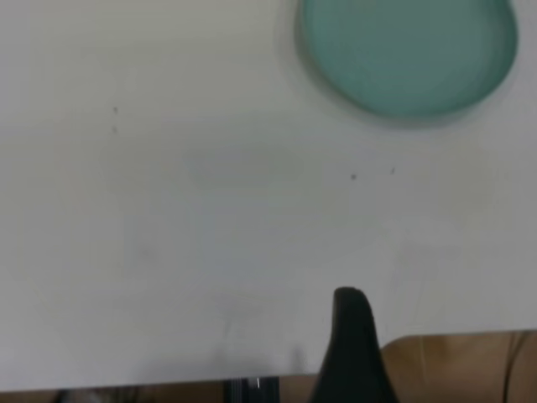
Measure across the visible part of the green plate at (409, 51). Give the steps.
Real span ≈ 18.1 cm
Edges: (310, 60), (513, 60)
Span in the image = 513 - 310 = 203 px
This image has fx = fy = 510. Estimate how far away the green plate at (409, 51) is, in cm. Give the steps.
Distance = focal length × real span / span in the image = 510 × 18.1 / 203 = 45.5 cm
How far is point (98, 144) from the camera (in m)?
0.43
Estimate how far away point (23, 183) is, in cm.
41.4
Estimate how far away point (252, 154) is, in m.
0.43
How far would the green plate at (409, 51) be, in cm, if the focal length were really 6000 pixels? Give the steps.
Distance = focal length × real span / span in the image = 6000 × 18.1 / 203 = 535.0 cm
